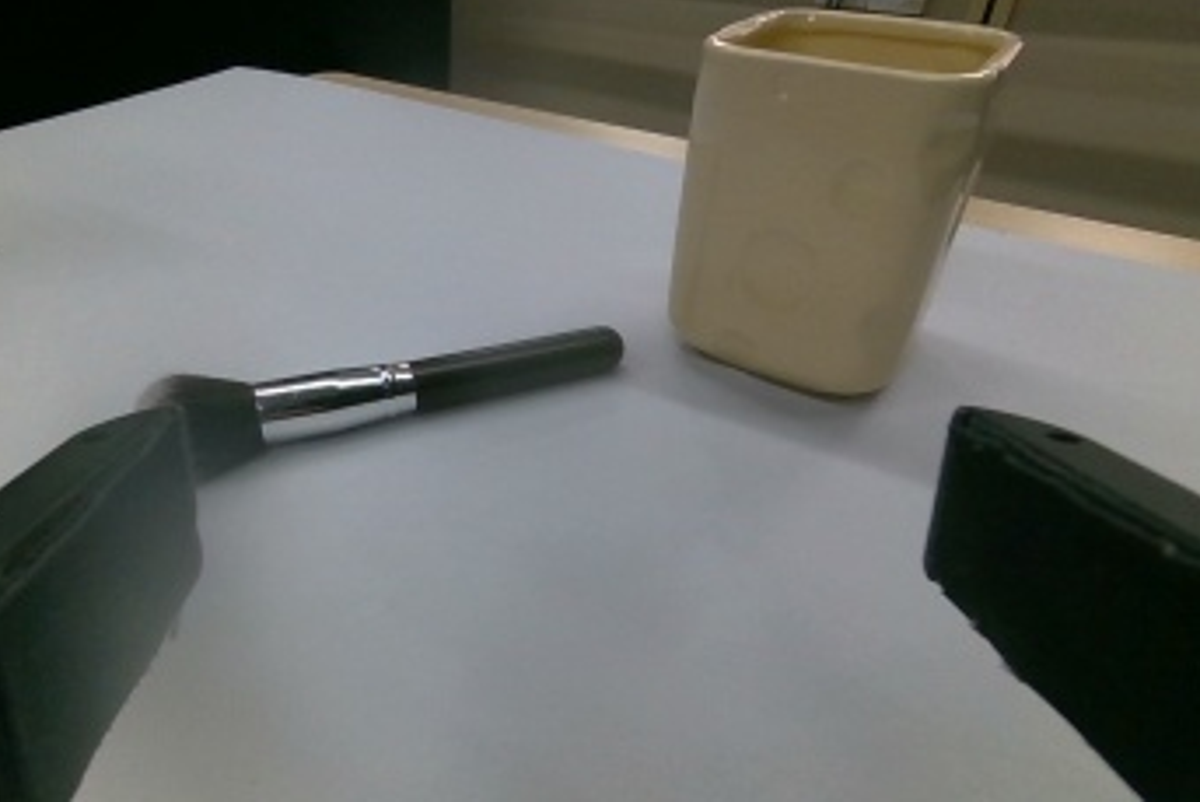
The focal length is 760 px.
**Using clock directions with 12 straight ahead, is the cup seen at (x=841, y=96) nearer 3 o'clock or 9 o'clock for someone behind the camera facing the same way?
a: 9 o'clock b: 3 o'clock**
b

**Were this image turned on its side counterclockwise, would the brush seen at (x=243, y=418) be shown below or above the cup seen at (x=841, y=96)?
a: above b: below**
b

